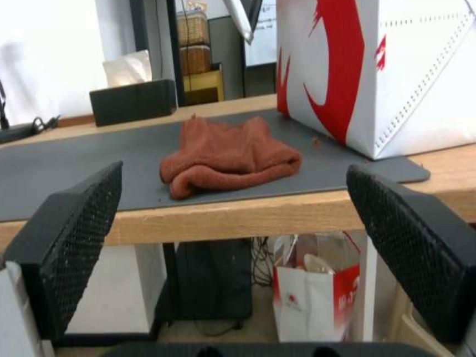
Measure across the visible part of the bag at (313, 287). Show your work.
Real size ≈ 25.7 cm
Edge pixels: (274, 287), (357, 287)
Size in pixels = 357 - 274 = 83 px
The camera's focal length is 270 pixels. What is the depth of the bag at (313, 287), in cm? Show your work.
Depth = focal length × real size / size in pixels = 270 × 25.7 / 83 = 83.6 cm
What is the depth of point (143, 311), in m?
1.025
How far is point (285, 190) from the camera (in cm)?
23.0
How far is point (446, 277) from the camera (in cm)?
7.0
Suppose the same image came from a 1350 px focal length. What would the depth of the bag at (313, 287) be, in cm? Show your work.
Depth = focal length × real size / size in pixels = 1350 × 25.7 / 83 = 418.0 cm
